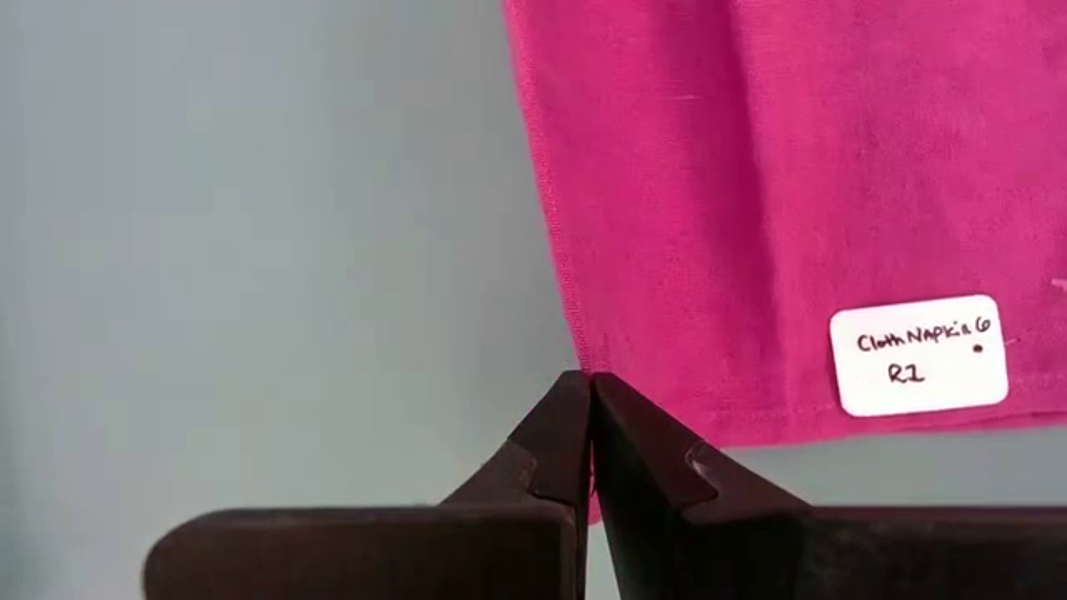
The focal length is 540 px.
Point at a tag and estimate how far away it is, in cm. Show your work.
Pixel: (921, 360)
Endpoints: (835, 366), (1004, 347)
Size in the image = √((1004 - 835)² + (366 - 347)²) = 170 px
Physical size ≈ 4.7 cm
Distance = focal length · physical size / size in the image = 540 · 4.7 / 170 = 14.9 cm
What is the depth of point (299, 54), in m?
0.186
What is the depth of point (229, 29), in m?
0.189
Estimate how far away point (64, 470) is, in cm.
20.5
